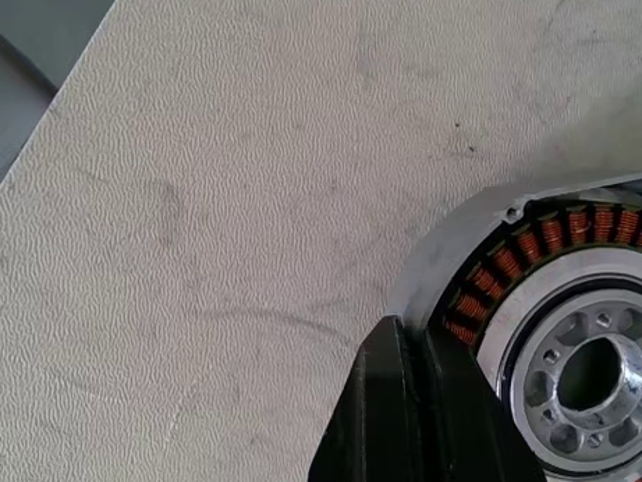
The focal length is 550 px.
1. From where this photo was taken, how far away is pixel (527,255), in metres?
The camera is 0.096 m from pixel (527,255).
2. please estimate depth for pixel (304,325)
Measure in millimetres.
Around 127 mm.
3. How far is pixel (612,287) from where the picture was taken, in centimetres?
Roughly 9.9 cm from the viewpoint.
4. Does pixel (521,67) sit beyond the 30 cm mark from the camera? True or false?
false
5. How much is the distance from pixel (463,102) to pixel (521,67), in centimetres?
Just about 1.7 cm.
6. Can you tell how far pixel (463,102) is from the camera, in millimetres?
The depth is 128 mm.
